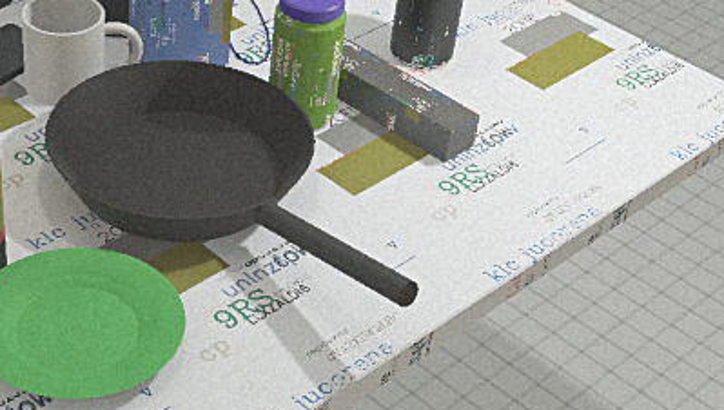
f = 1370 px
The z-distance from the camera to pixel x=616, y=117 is 5 ft.
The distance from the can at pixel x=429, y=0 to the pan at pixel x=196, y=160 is 1 ft.
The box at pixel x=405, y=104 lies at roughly 4 ft from the camera.
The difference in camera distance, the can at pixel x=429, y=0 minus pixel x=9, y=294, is 1 ft.
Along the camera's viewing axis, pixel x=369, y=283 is 3 ft out.
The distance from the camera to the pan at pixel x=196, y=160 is 4 ft.
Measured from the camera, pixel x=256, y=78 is 4 ft away.
